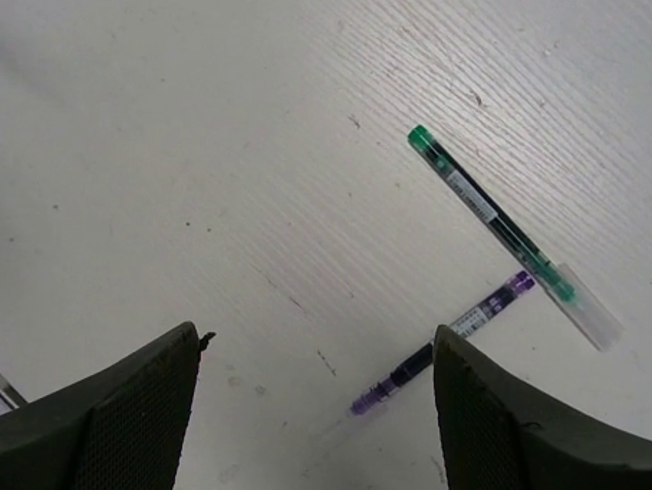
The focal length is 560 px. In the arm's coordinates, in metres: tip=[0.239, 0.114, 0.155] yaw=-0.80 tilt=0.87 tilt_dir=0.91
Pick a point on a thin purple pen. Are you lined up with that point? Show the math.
Thin purple pen: pixel (474, 319)
Where the gripper would land, going straight down: (373, 297)
Error right in the picture ≈ 0.051 m
Error up in the picture ≈ -0.009 m
Picture right, in the arm's axes = (cos(yaw), sin(yaw)) = (cos(-0.80), sin(-0.80)) = (0.697, -0.717)
Picture up, in the arm's axes = (-sin(yaw), cos(yaw)) = (0.717, 0.697)
Move = error right · picture right + error up · picture up = 0.051 · (0.697, -0.717) + (-0.009) · (0.717, 0.697) = (0.029, -0.043) m
New position = tip + move = (0.239, 0.114) + (0.029, -0.043) = (0.268, 0.071) m
Distance to move = √(0.029² + (-0.043)²) = 0.052 m
Lined up (within 0.02 m)? 0.052 ≥ 0.02, so no
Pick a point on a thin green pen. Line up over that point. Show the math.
Thin green pen: pixel (496, 223)
Where the gripper would land, going straight down: (373, 297)
Error right in the picture ≈ 0.060 m
Error up in the picture ≈ 0.038 m
Picture right, in the arm's axes = (cos(yaw), sin(yaw)) = (cos(-0.80), sin(-0.80)) = (0.697, -0.717)
Picture up, in the arm's axes = (-sin(yaw), cos(yaw)) = (0.717, 0.697)
Move = error right · picture right + error up · picture up = 0.060 · (0.697, -0.717) + 0.038 · (0.717, 0.697) = (0.069, -0.017) m
New position = tip + move = (0.239, 0.114) + (0.069, -0.017) = (0.308, 0.097) m
Distance to move = √(0.069² + (-0.017)²) = 0.071 m
Lined up to begin with (within 0.02 m)? 0.071 ≥ 0.02, so no
